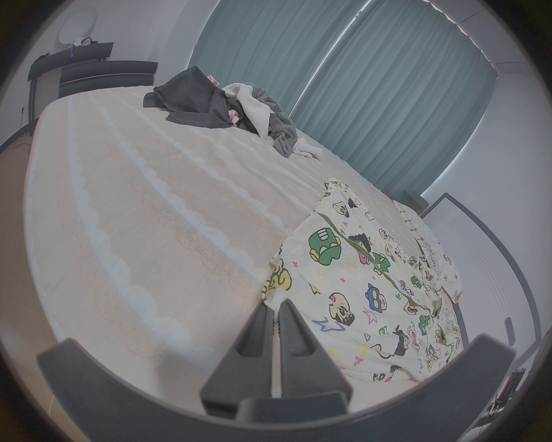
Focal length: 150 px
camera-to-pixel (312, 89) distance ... 1.120 m.
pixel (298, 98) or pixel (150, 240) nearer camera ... Pixel (150, 240).
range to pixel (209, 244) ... 0.122 m.
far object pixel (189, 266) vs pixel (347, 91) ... Pixel (347, 91).
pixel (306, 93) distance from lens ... 1.157 m.
